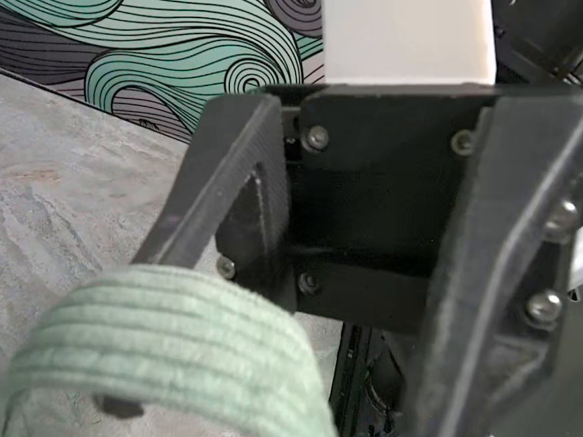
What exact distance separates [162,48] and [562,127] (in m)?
0.663

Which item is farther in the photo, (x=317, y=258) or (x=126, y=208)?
(x=126, y=208)

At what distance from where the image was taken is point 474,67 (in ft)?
0.387

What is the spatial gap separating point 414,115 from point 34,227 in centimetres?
52.0

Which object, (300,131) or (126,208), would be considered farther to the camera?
(126,208)

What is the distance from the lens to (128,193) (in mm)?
588

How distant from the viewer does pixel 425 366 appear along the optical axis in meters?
0.065

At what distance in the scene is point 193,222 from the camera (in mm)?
90

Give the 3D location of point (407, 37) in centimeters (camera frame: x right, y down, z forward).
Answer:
(3.2, -4.6, 12.2)

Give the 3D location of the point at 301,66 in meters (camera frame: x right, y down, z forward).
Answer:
(0.016, -0.197, 0.626)

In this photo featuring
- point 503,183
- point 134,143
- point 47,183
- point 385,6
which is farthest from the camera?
point 134,143

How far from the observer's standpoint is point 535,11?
0.165 meters

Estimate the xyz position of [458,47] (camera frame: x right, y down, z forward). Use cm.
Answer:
(4.5, -4.3, 11.7)

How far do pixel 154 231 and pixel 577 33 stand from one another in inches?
6.63

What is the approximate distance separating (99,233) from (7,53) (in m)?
0.404

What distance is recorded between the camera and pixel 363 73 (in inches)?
5.20

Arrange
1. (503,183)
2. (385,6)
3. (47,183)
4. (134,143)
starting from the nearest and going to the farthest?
(503,183) < (385,6) < (47,183) < (134,143)

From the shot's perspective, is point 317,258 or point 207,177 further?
point 317,258

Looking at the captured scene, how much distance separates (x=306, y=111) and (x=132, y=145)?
22.76 inches

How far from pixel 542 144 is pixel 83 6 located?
0.723 metres

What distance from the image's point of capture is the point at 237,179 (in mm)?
100

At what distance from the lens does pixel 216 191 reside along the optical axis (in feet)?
0.313

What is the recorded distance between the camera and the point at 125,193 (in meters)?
0.587
